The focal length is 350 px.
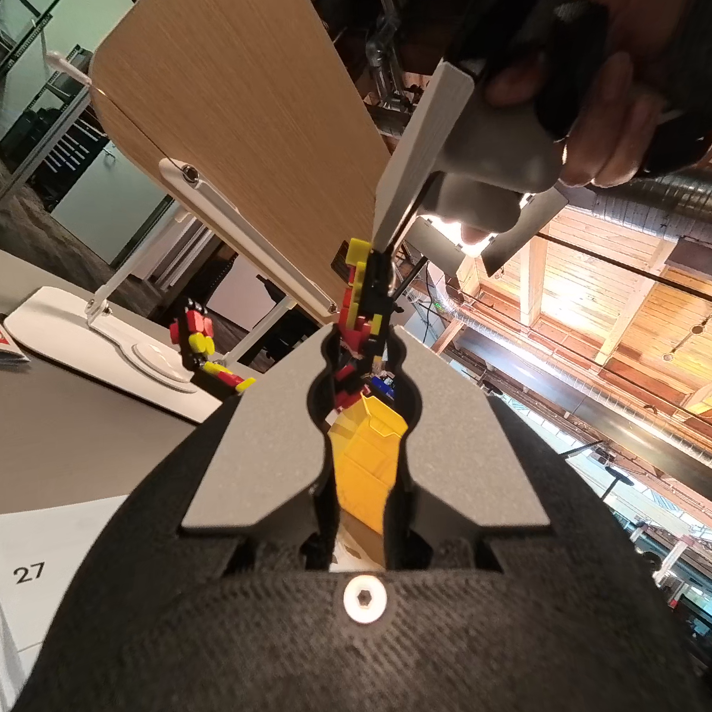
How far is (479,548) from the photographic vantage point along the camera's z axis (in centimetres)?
6.1

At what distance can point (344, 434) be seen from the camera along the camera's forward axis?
412mm

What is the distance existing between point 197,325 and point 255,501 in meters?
0.091

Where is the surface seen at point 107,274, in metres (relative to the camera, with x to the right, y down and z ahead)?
(-2.274, -0.743, 3.298)

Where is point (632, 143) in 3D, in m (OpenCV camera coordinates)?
(0.118, -0.090, 0.145)

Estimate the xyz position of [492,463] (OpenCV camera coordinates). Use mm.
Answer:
(30, 24, 74)

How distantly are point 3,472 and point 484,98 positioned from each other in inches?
9.82

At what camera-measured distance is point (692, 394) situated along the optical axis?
465.2cm

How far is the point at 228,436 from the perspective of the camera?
0.083 meters

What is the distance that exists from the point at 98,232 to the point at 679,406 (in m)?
7.548

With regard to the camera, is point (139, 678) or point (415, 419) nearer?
point (139, 678)

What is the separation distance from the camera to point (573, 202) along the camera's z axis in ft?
7.723

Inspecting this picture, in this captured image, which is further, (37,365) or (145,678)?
(37,365)

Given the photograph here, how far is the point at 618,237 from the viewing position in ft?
11.385

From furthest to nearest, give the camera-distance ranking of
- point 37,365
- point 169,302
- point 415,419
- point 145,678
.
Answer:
point 169,302 > point 37,365 > point 415,419 > point 145,678

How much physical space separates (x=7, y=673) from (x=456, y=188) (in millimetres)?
234

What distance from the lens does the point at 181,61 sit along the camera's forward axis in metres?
0.273

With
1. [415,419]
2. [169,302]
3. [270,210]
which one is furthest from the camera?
[169,302]

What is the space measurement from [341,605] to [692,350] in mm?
5782

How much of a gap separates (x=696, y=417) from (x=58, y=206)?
817.7cm

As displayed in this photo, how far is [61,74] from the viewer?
4.192 meters

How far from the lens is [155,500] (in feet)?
0.225

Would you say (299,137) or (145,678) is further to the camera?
(299,137)
